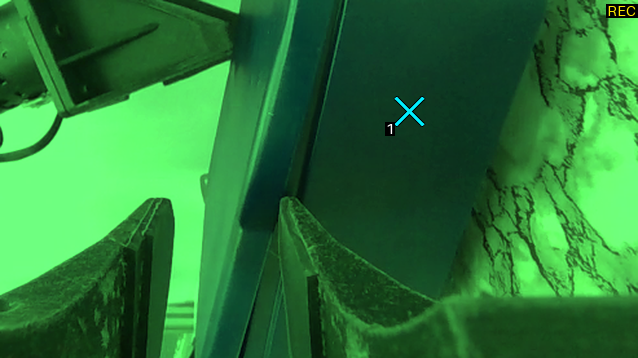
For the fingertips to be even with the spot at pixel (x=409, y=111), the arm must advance 1.5 cm.
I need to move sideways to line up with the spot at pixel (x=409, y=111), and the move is 5.2 cm right.
